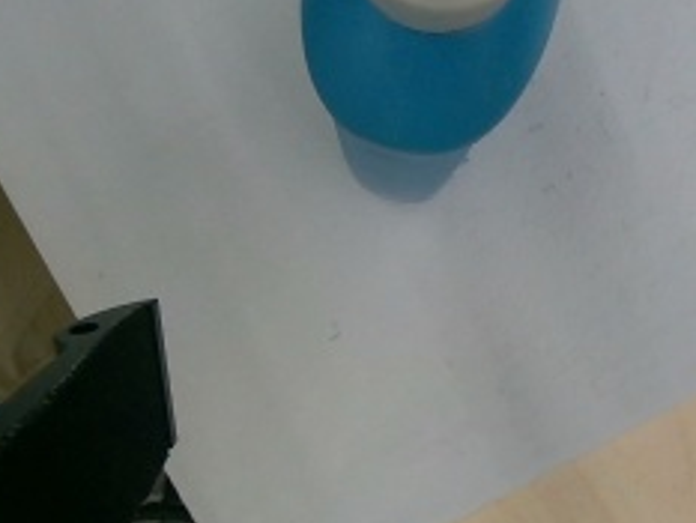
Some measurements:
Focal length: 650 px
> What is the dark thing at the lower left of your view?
It looks like part of my own gripper, a black finger or jaw.
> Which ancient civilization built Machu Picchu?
The Inca civilization built Machu Picchu in the 15th century.
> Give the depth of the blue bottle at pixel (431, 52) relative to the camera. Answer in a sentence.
The depth at the blue bottle at pixel (431, 52) is 12.2cm.
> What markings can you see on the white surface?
It has a few small dark specks and faint smudges on it.
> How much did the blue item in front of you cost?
I can't tell its price from what I see.
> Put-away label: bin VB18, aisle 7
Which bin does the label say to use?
Bin VB18
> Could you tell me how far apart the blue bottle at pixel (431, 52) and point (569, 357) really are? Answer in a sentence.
The distance from the blue bottle at pixel (431, 52) to point (569, 357) is 20.8cm.
